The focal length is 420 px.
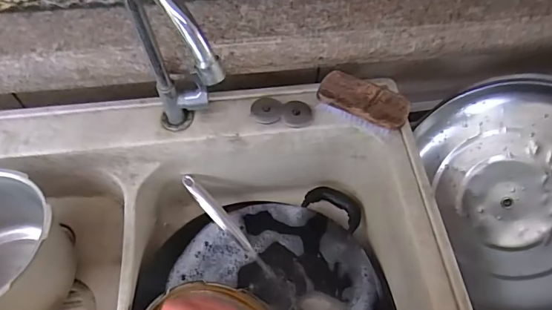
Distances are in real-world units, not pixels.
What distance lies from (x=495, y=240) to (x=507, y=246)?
1.8 centimetres

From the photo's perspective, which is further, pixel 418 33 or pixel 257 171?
pixel 257 171

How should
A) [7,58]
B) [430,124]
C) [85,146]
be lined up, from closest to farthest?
[7,58]
[85,146]
[430,124]

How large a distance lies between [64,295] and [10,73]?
0.985 feet

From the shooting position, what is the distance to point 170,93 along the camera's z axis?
555 millimetres

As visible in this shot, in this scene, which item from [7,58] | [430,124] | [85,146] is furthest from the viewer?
[430,124]

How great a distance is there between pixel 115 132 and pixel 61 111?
94 mm

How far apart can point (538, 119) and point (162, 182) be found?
56.4 centimetres

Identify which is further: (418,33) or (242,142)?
(242,142)

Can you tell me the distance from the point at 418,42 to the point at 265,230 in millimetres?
364

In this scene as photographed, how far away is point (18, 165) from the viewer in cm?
59.0

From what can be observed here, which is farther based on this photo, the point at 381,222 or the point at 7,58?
the point at 381,222

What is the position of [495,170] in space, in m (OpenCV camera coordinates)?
(0.331, 0.024, 0.625)

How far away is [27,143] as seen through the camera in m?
0.592

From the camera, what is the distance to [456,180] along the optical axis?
25.88 inches

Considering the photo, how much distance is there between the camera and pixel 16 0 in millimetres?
540

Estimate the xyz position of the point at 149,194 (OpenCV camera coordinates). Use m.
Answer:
(-0.195, 0.061, 0.639)

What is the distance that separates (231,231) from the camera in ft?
2.221

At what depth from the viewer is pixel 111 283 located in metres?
0.601

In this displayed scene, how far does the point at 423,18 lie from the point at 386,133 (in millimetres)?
163

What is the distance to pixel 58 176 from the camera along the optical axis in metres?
0.647

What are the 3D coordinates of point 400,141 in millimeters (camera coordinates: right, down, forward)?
(179, -20, 598)

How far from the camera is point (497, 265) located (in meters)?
0.594
